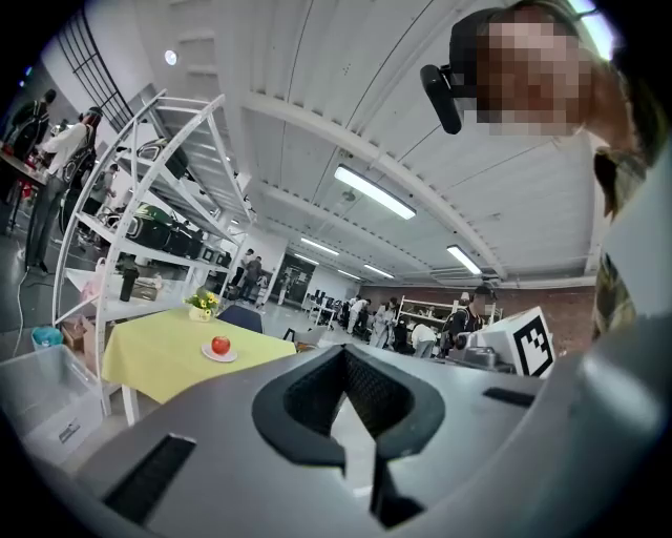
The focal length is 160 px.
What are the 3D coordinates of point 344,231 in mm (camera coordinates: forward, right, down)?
(4104, 160, -967)

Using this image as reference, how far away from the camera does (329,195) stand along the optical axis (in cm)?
287.1

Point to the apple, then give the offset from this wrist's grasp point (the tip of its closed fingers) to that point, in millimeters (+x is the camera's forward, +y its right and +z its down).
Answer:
(221,345), offset (415, -490, 261)

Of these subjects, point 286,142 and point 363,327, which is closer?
point 286,142

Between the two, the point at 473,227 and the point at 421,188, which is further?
the point at 473,227

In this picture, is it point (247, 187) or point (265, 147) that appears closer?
point (265, 147)

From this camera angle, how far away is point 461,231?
2.114m

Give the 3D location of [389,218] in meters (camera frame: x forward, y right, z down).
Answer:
(2.899, 0.964, -0.969)

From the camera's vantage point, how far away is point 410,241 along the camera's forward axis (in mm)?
3433

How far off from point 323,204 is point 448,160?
94.91 inches

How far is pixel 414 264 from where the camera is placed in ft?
13.750

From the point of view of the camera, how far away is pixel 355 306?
5684 mm

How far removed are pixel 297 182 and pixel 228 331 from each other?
9.135 ft

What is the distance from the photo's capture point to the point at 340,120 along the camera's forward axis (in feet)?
4.508

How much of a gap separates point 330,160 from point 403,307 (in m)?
4.734

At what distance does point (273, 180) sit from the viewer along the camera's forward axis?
285.6 centimetres

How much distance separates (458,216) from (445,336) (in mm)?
1749

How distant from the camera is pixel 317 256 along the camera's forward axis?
18.843ft
